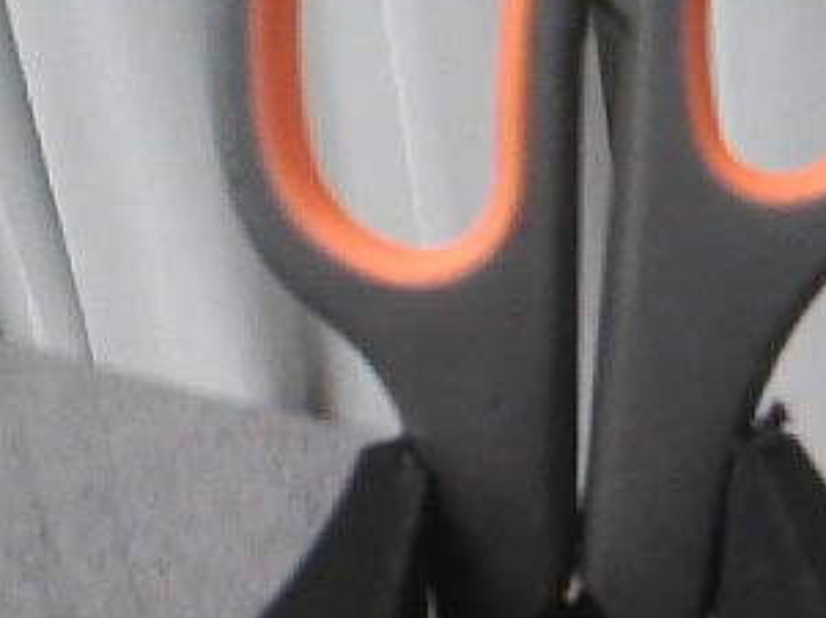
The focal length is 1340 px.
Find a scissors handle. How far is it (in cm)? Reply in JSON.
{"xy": [465, 322], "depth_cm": 12.3}
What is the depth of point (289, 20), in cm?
12.9
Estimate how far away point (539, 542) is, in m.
0.122
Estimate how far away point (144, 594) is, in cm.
43.4
